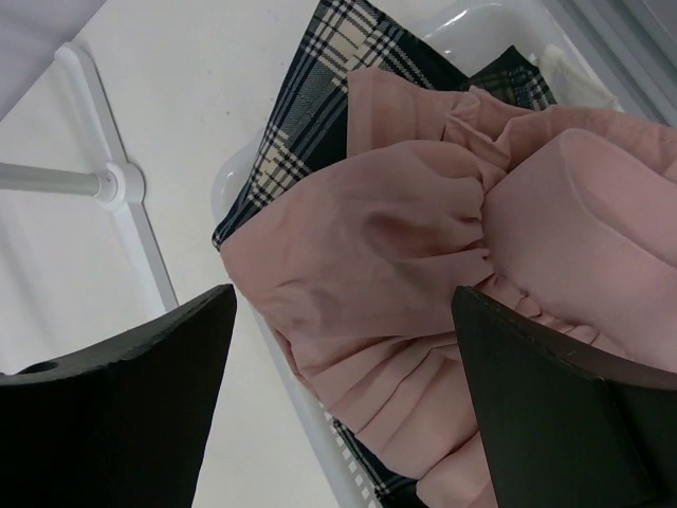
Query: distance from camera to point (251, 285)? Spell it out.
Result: two hundred forty-eight millimetres
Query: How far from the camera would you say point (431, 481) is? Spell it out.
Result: two hundred eighteen millimetres
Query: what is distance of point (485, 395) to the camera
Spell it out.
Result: one hundred twenty-three millimetres
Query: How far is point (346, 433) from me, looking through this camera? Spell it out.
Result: two hundred ninety-eight millimetres
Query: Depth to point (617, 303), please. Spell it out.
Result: one hundred eighty-two millimetres
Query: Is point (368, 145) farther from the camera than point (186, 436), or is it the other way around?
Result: point (368, 145)
